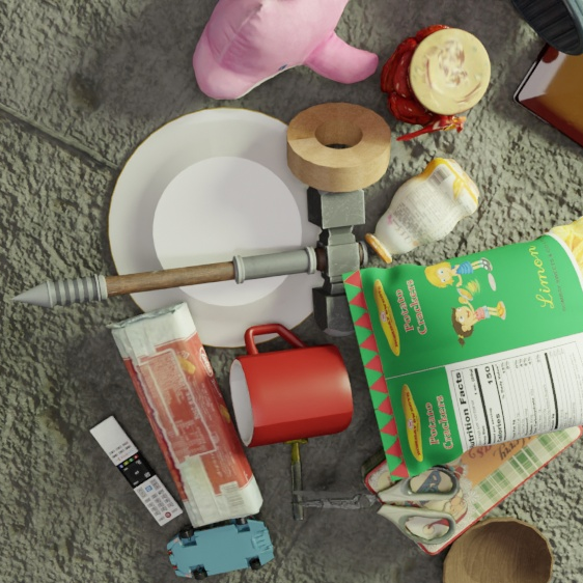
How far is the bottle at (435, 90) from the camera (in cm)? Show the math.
Endpoints: (435, 25), (435, 131)
Real size: about 9.4 cm
Size in the image = 131 - 25 = 106 px
Focal length: about 950 px
Depth = focal length * real size / size in the image = 950 * 9.4 / 106 = 84.2 cm
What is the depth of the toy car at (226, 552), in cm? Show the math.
Endpoints: (168, 558), (271, 540)
Real size: about 10.8 cm
Size in the image = sqrt((271 - 168)^2 + (558 - 540)^2) = 105 px
Depth = focal length * real size / size in the image = 950 * 10.8 / 105 = 97.7 cm
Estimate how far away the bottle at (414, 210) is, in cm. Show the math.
Endpoints: (374, 253), (467, 174)
Real size: about 11.4 cm
Size in the image = sqrt((467 - 374)^2 + (253 - 174)^2) = 122 px
Depth = focal length * real size / size in the image = 950 * 11.4 / 122 = 88.8 cm
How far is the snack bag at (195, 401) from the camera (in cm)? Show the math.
Endpoints: (147, 313), (229, 519)
Real size: about 21.9 cm
Size in the image = sqrt((229 - 147)^2 + (519 - 313)^2) = 222 px
Depth = focal length * real size / size in the image = 950 * 21.9 / 222 = 93.7 cm
